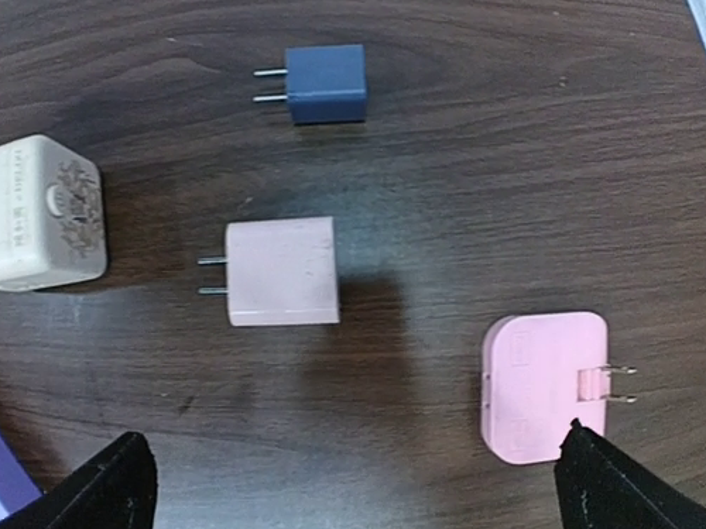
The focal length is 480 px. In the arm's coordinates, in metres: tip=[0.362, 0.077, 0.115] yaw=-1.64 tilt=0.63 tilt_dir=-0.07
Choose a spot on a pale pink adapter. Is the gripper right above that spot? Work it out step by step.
Pale pink adapter: pixel (281, 264)
Going straight down, the gripper lands at: (359, 390)
Gap right in the image: about -0.029 m
Gap up in the image: about 0.053 m
Image right, in the arm's axes = (cos(yaw), sin(yaw)) = (cos(-1.64), sin(-1.64)) = (-0.069, -0.998)
Image up, in the arm's axes = (-sin(yaw), cos(yaw)) = (0.998, -0.069)
Move = gap right * image right + gap up * image up = -0.029 * (-0.069, -0.998) + 0.053 * (0.998, -0.069) = (0.055, 0.025) m
New position = tip + move = (0.362, 0.077) + (0.055, 0.025) = (0.417, 0.102) m
Distance to move = sqrt(0.055^2 + 0.025^2) = 0.060 m
Lined up (within 0.02 m)? 0.060 >= 0.02, so no
